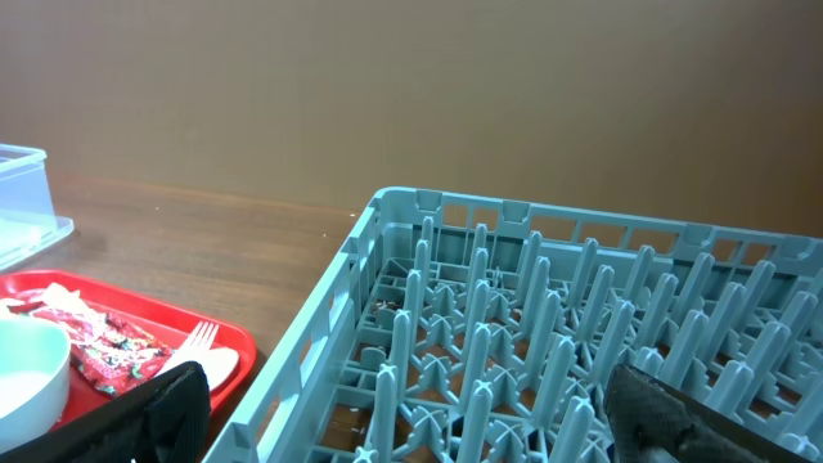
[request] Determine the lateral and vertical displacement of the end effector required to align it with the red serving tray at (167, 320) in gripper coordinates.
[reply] Left 219 mm, down 160 mm.
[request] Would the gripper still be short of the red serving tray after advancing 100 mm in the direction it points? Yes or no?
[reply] Yes.
